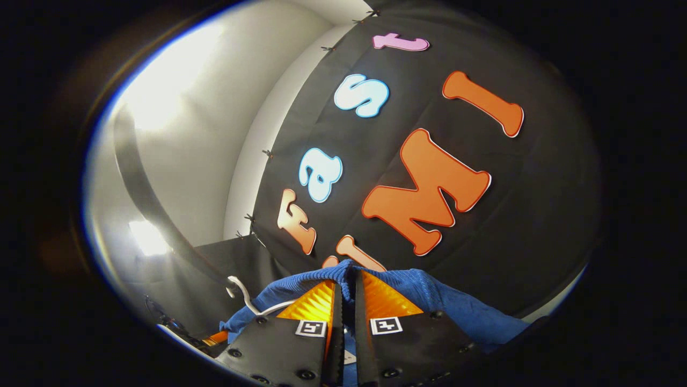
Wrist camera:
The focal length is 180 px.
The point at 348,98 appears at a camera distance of 0.597 m.
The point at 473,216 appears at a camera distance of 0.402 m.
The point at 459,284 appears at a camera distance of 0.457 m.
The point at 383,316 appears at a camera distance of 0.074 m.
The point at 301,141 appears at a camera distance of 0.778 m.
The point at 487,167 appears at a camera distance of 0.355 m.
